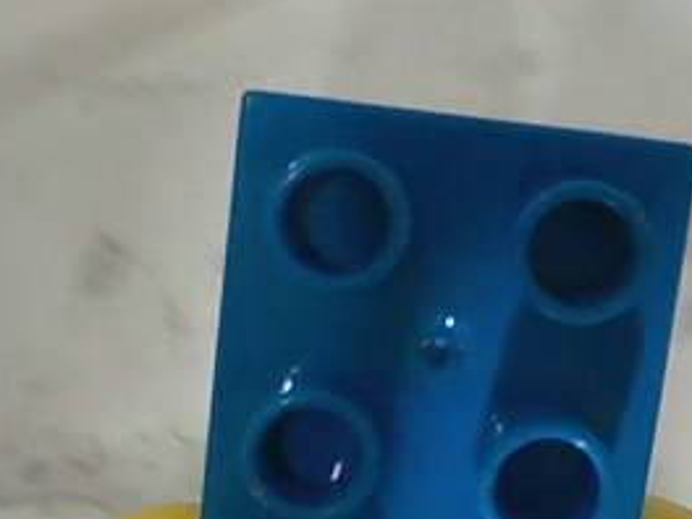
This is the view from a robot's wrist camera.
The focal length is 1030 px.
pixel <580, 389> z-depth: 7.1cm.
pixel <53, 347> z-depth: 21.7cm.
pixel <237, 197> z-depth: 7.0cm.
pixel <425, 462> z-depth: 7.2cm.
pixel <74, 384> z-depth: 21.7cm.
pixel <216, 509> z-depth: 7.4cm.
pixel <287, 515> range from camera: 7.0cm.
